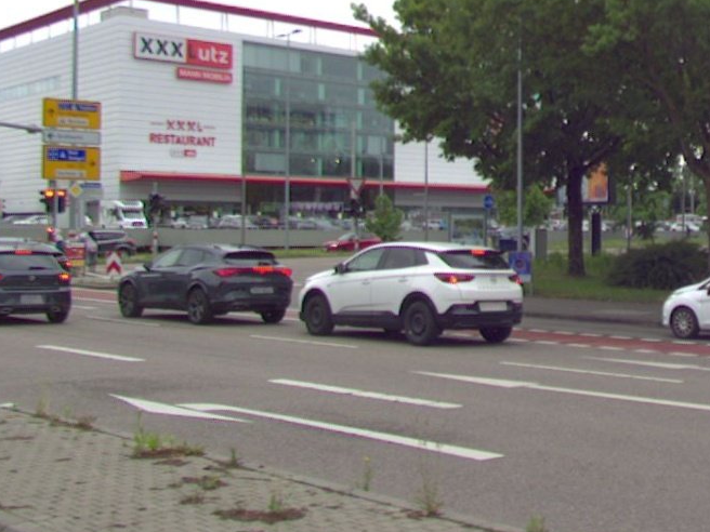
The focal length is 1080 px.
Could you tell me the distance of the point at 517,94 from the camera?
30.5 meters

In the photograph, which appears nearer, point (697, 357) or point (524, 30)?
point (697, 357)

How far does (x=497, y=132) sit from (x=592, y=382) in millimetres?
27992

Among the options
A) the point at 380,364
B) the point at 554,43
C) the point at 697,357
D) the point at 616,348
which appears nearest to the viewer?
the point at 380,364

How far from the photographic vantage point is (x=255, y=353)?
1635 centimetres

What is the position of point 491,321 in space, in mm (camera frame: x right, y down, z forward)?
(2129, 843, 16769)

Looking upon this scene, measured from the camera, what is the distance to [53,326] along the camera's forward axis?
72.7ft

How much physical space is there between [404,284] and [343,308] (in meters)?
1.49

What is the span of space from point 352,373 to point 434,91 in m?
23.7

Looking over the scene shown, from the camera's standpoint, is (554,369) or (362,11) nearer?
(554,369)

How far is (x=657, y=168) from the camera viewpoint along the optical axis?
42.3 metres

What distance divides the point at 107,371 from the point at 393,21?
923 inches

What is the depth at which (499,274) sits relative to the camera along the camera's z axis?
16914 mm

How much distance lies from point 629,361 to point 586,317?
33.2ft

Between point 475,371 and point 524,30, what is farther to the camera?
point 524,30

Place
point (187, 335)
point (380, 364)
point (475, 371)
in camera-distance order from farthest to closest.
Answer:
point (187, 335) → point (380, 364) → point (475, 371)

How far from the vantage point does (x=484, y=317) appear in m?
16.5

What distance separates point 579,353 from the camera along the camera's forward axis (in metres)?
16.2

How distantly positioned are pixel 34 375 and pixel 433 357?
5.11 meters

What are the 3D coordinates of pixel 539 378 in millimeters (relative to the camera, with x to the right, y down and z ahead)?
(2165, 1300, 12644)

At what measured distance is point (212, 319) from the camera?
21497mm

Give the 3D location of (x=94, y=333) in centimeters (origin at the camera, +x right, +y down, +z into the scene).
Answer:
(-441, 112, 2066)

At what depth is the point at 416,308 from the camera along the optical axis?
1694 centimetres
